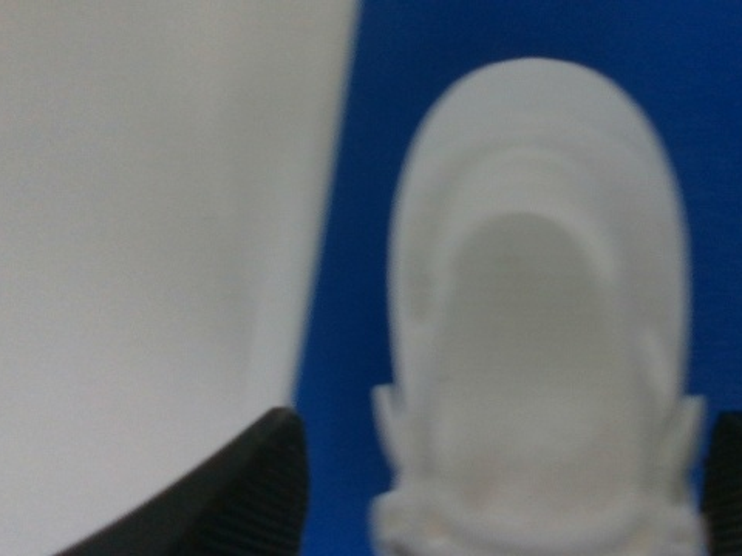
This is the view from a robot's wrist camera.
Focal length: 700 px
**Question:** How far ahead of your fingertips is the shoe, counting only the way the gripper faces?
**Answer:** 2.3 centimeters.

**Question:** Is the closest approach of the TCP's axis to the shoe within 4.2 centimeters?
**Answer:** Yes.

